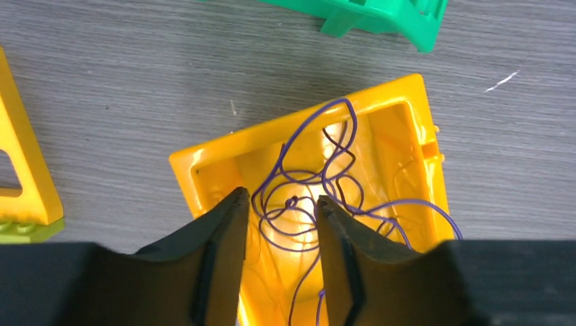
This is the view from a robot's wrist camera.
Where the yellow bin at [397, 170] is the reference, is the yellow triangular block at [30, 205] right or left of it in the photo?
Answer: left
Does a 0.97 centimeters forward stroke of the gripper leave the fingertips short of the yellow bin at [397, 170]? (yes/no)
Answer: yes
